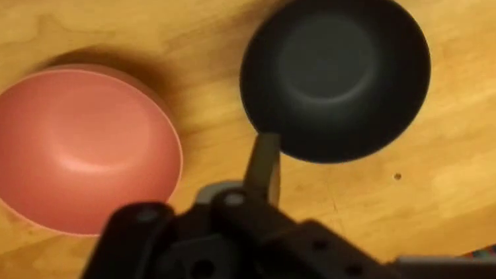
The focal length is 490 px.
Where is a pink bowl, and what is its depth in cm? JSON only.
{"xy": [81, 149], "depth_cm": 49.4}
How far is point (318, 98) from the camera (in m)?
0.50
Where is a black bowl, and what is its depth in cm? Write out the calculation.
Position in the image: (334, 73)
Edges: (267, 17), (403, 131)
Size in the image = √((403 − 267)² + (131 − 17)²) = 177 px
True size ≈ 16.5 cm
Distance = focal length × true size / size in the image = 490 × 16.5 / 177 = 45.7 cm
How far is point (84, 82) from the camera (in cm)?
46.3
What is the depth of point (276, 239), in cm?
9.3
